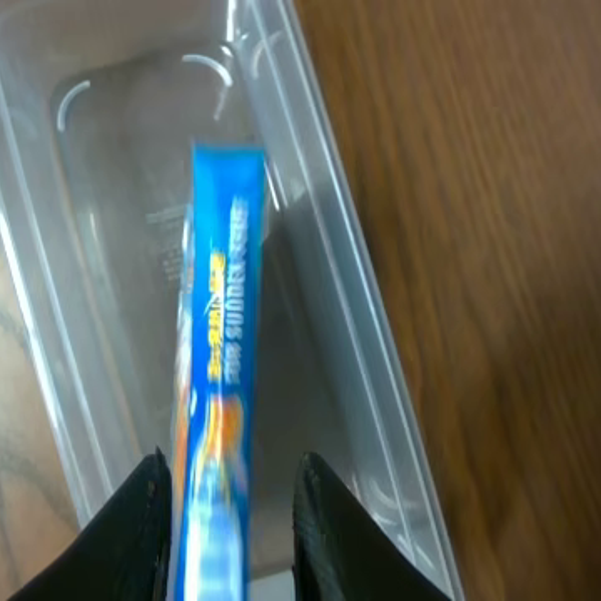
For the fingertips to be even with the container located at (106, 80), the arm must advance 25 cm.
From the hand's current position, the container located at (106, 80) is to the left.
